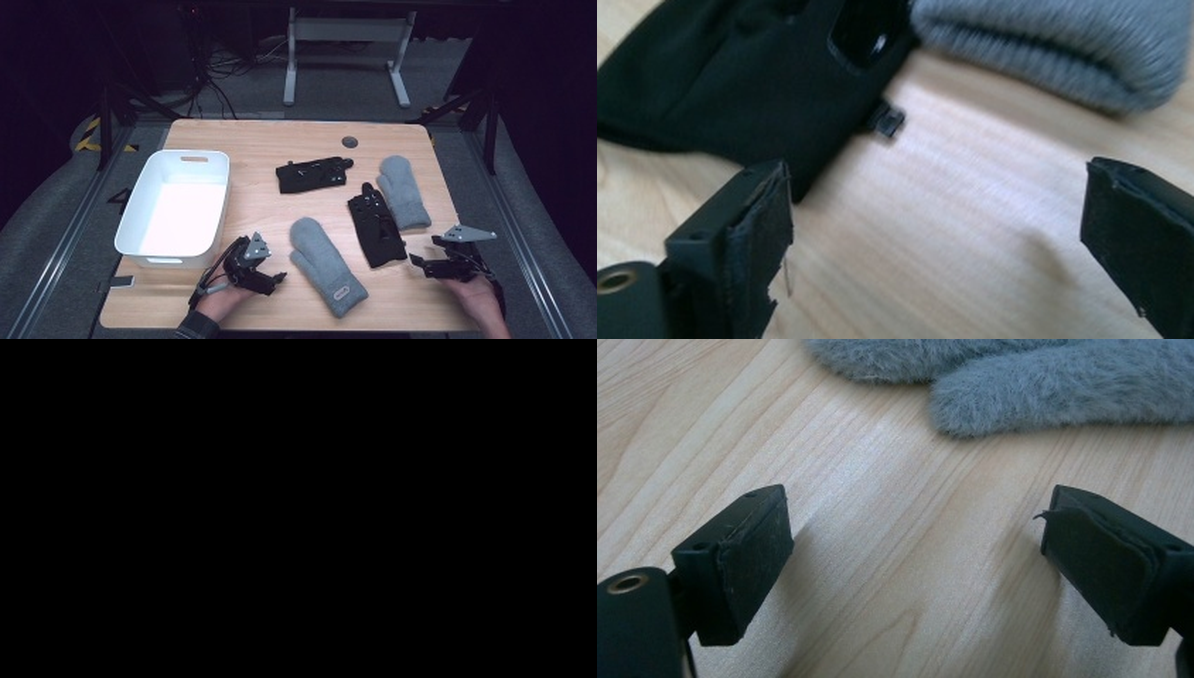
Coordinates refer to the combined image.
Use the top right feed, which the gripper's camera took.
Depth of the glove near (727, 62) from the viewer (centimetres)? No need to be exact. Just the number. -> 13
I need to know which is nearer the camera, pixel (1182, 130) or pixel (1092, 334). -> pixel (1092, 334)
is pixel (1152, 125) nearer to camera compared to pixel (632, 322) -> No.
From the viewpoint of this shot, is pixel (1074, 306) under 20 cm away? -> Yes.
